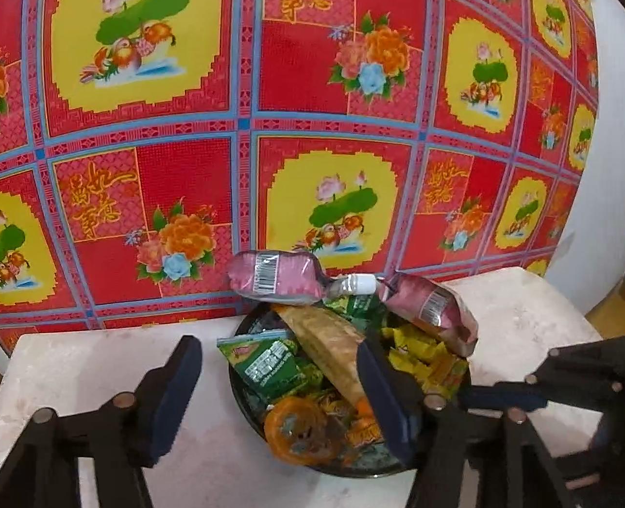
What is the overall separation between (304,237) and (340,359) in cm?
11.6

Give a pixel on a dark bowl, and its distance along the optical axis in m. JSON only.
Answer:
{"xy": [247, 411], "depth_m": 0.148}

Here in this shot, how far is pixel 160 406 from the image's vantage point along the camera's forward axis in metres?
0.067

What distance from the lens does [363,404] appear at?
0.133 m

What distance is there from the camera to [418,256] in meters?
0.300

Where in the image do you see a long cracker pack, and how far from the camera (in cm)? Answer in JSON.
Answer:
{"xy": [329, 345], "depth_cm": 16.1}

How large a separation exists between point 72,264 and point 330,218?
0.215m

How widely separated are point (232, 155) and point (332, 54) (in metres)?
0.100

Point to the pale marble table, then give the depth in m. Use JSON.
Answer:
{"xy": [217, 490], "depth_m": 0.118}

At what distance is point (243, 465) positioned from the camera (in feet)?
0.439

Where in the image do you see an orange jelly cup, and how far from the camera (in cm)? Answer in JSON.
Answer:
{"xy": [299, 427], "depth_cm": 13.3}

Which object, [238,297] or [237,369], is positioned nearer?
[237,369]

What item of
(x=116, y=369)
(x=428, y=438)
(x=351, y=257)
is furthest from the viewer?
(x=351, y=257)

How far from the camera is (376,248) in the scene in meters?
0.274

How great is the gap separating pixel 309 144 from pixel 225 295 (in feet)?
0.462

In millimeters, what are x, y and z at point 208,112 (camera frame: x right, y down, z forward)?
(-64, -91, 165)

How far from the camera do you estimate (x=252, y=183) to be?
0.666ft

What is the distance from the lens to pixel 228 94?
0.163m

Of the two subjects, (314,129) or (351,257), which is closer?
(314,129)

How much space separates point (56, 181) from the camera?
144 millimetres

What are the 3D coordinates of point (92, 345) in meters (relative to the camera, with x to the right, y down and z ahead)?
(-0.175, 0.073, 0.182)
